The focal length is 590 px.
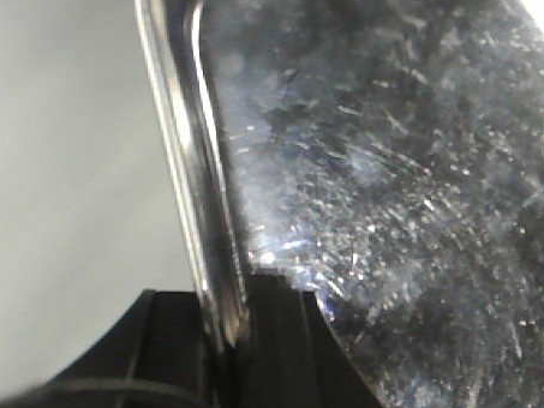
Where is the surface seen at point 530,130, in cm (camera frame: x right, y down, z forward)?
(6.8, -2.0, 16.7)

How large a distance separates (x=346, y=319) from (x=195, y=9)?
88 millimetres

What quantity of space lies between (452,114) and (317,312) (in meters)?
0.079

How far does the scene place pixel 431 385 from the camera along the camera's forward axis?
159 mm

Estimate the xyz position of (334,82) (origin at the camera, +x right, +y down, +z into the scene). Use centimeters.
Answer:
(1.7, -3.3, 16.2)

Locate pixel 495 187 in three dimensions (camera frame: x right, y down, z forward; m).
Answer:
(0.059, -0.004, 0.165)

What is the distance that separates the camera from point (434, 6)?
0.549ft

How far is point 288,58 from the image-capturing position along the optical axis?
0.523 feet

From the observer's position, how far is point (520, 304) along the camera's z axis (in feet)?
0.539

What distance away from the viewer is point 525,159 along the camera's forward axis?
6.54 inches

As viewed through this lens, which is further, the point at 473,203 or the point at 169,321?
the point at 473,203

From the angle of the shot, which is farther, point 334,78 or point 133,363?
point 334,78

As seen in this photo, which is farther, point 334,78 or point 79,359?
point 334,78

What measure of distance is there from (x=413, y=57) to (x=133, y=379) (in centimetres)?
11.7

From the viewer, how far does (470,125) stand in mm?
166

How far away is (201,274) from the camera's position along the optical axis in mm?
130

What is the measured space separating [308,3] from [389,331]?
90 mm

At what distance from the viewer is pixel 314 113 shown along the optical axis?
6.26 inches

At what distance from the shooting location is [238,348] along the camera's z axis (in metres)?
0.111

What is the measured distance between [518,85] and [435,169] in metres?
0.032
